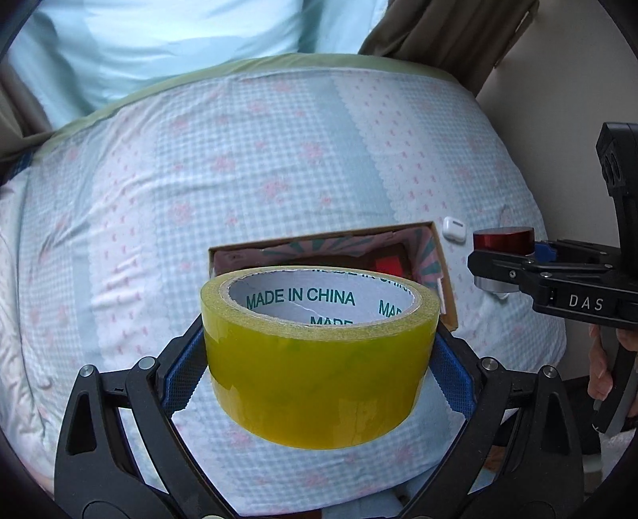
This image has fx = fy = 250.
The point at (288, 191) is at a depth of 16.5 inches.
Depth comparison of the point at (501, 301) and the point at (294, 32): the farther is the point at (294, 32).
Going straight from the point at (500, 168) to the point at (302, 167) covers 21.6 inches.
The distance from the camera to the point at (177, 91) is 17.3 inches.
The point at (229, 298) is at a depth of 3.4 inches.
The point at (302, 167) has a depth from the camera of 17.0 inches.
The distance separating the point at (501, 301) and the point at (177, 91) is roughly 35.6 inches.
